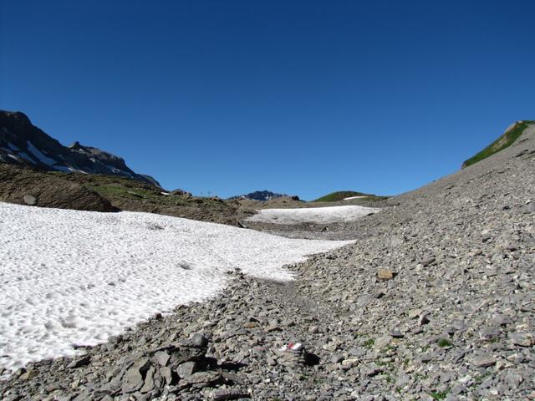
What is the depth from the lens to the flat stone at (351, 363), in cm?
843.0
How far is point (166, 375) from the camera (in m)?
7.26
